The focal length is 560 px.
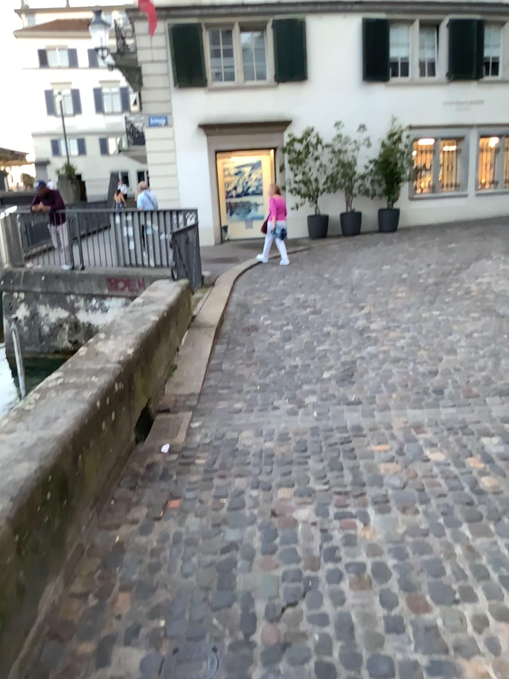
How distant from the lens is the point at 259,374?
4.98 meters

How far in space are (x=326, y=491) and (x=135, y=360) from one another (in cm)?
169

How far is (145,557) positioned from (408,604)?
1.16 m

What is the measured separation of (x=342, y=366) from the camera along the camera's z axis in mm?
4977

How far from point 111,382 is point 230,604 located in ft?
5.01

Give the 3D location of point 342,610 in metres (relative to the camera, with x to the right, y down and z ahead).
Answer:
(0.33, 1.05, 2.11)

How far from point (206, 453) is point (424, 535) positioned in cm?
149

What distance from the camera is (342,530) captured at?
2611 mm

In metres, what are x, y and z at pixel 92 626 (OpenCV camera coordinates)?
(-0.61, 1.12, 2.13)

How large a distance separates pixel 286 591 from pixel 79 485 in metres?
1.07

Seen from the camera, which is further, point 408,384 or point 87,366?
point 408,384

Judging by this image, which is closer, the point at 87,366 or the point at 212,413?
the point at 87,366

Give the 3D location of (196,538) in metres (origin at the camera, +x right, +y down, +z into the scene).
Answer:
(-0.27, 0.98, 2.66)

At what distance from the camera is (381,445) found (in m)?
3.42

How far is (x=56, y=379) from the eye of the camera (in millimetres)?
3252

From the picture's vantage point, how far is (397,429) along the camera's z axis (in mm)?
3625

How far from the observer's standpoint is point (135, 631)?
82.5 inches

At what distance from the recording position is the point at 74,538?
2.54 m

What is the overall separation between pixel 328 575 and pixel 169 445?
1.67 meters

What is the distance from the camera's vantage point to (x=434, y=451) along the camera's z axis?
3.30 metres
